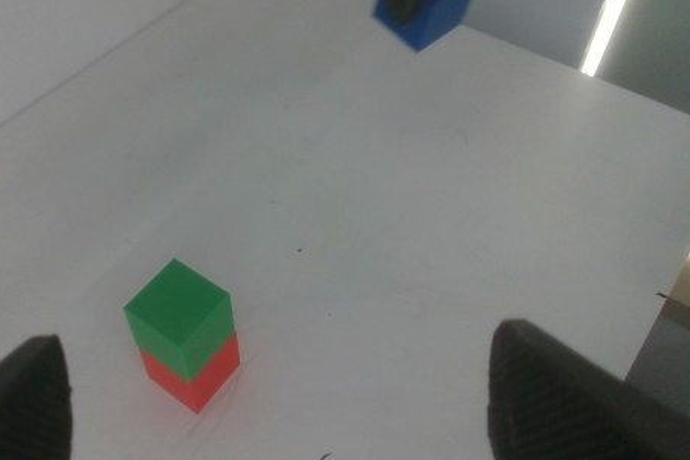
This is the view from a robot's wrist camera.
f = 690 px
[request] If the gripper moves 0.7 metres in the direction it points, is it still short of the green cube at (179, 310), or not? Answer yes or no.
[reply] No
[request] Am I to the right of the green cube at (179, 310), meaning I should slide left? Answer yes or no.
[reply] Yes
